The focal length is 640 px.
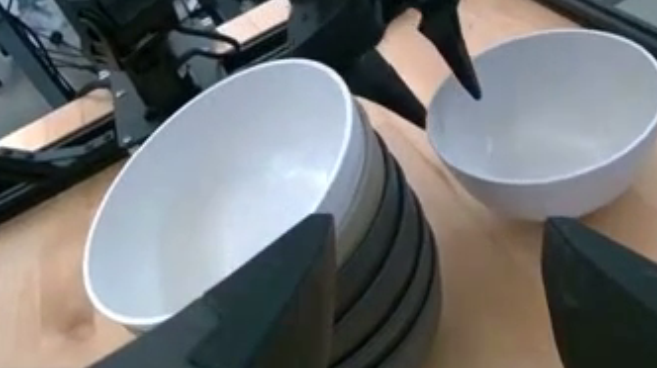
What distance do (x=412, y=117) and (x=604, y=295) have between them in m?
0.374

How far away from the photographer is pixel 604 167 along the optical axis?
0.340 metres

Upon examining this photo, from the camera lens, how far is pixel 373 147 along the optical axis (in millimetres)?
281

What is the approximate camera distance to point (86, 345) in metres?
0.503

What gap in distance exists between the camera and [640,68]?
38.7 cm

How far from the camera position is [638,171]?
360 mm

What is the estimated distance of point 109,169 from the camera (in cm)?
67.1

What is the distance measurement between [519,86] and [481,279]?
15.0 cm

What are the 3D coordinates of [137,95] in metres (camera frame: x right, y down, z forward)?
(-0.202, -0.095, 0.695)

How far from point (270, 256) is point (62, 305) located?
51.2cm

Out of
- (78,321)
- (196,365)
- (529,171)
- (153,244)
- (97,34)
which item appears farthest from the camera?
(97,34)

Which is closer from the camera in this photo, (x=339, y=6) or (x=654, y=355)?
(x=654, y=355)

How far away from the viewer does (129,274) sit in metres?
0.326

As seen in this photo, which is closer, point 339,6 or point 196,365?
point 196,365

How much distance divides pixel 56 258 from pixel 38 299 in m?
0.046

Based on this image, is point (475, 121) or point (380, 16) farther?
point (475, 121)

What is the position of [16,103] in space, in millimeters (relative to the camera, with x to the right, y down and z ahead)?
(-1429, -377, 3052)

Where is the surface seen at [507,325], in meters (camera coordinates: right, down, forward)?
(0.107, 0.083, 0.375)

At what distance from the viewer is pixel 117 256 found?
1.077ft

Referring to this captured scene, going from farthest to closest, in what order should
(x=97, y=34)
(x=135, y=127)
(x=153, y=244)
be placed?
(x=135, y=127)
(x=97, y=34)
(x=153, y=244)

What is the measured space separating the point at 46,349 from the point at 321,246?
48.8 centimetres

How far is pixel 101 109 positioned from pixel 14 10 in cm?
129.4

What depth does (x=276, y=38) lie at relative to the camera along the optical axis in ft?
2.346
